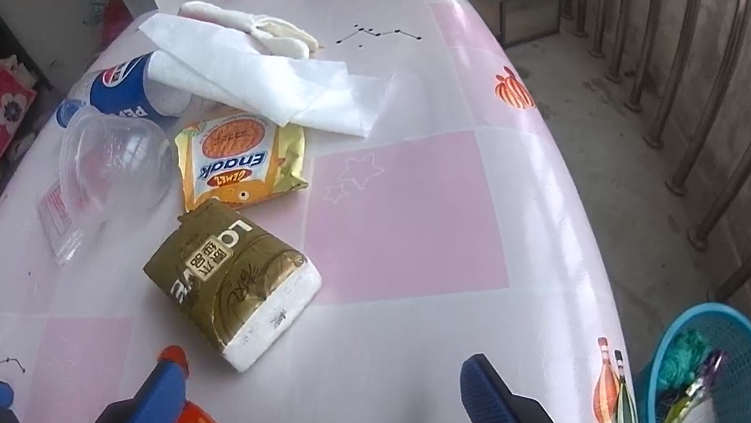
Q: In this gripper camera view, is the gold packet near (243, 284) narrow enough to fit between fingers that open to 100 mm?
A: Yes
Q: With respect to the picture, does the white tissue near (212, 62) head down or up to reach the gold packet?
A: Down
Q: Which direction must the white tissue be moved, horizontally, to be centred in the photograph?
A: Right
